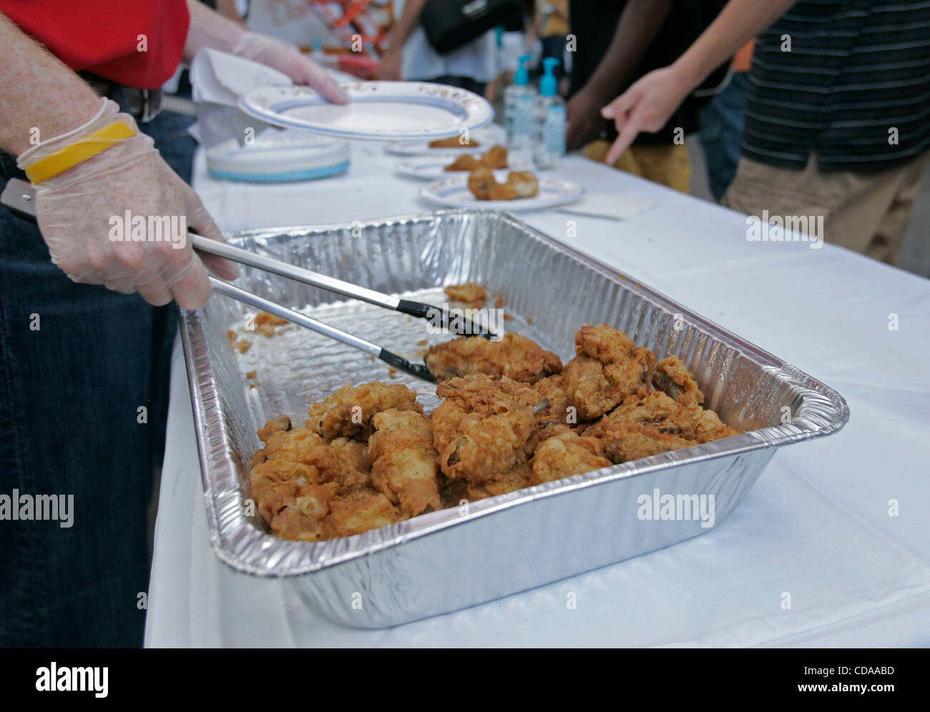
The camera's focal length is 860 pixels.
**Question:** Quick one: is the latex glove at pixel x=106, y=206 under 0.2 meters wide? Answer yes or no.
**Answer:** Yes.

